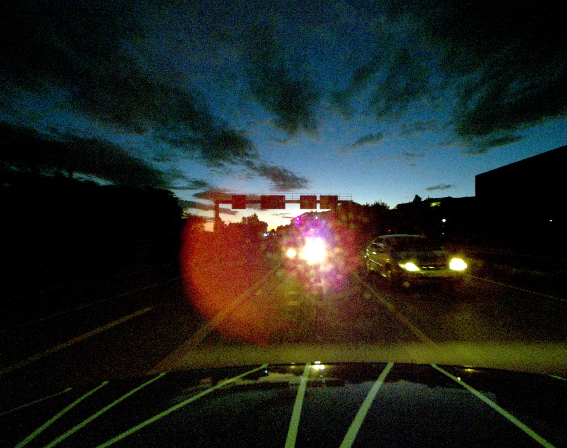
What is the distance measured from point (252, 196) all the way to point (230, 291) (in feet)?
107

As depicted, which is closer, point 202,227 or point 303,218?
point 303,218

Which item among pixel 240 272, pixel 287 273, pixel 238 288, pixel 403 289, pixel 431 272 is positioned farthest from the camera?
pixel 240 272

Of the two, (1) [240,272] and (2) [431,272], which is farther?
(1) [240,272]

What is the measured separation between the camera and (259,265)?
1438 cm

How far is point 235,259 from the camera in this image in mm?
19259

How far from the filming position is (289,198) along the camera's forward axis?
3918 cm

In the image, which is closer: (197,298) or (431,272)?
(431,272)

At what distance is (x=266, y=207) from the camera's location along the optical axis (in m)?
40.3

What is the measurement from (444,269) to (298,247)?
304 inches

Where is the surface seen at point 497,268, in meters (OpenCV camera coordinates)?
(7.21, 1.49, 7.43)

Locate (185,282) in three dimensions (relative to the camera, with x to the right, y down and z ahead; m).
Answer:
(-3.86, 2.32, 9.98)

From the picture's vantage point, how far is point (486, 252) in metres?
8.66

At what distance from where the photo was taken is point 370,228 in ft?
213

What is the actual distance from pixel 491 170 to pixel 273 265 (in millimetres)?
63320

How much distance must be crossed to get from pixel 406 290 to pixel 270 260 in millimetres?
11635

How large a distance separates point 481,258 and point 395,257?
4.99 metres

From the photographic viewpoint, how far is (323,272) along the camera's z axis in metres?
10.6

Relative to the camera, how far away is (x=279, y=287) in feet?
26.2

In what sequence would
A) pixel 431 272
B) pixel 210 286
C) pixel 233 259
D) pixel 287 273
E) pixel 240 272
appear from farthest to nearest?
1. pixel 233 259
2. pixel 240 272
3. pixel 287 273
4. pixel 210 286
5. pixel 431 272

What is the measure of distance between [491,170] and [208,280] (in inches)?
2663

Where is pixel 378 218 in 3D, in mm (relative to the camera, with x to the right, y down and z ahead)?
(26868, -1460, 66783)

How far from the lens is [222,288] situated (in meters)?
8.32
